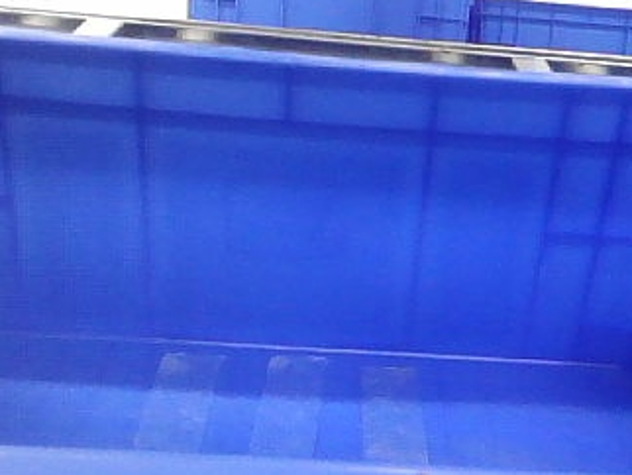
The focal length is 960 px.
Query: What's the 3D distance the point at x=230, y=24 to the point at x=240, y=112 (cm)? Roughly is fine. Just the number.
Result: 73
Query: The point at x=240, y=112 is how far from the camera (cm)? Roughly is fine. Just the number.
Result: 47
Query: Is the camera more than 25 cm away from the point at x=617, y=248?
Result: Yes.
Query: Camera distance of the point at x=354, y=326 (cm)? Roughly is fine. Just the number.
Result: 51
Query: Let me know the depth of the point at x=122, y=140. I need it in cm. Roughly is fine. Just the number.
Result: 48
